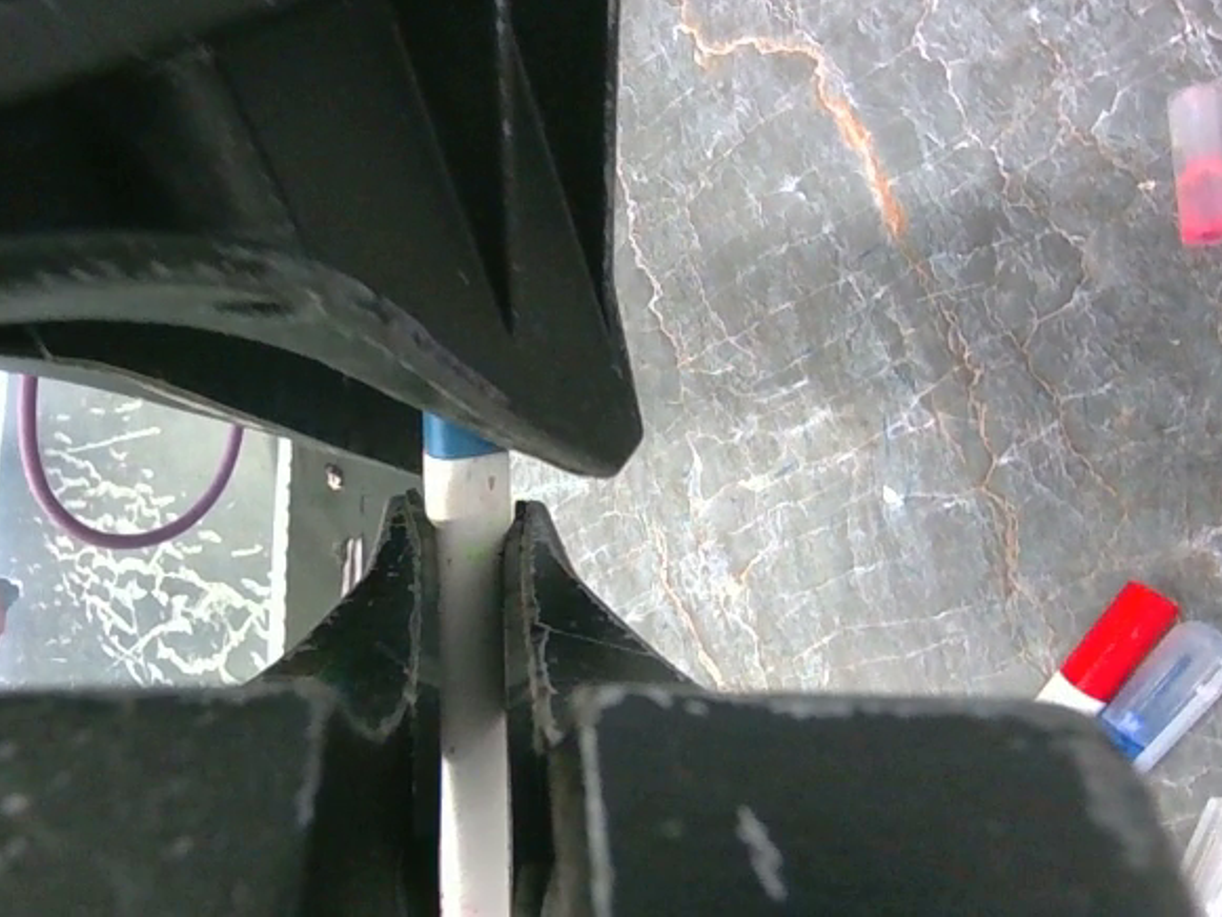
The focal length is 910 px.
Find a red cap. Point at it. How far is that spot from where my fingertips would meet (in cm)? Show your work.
Where the fingertips would meet: at (482, 517), depth ≈ 15.0 cm
Red cap: at (1124, 634), depth ≈ 22.4 cm
Forward = object depth − fingertip depth = 22.4 − 15.0 = 7.4 cm
Right of the fingertips ≈ 15.9 cm
Down from the fingertips ≈ 3.8 cm
Total distance = √(forward² + right² + down²) = √(7.4² + 15.9² + 3.8²) = 17.9 cm
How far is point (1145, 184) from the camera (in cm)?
24.0
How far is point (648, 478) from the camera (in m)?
0.33
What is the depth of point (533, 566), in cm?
11.0
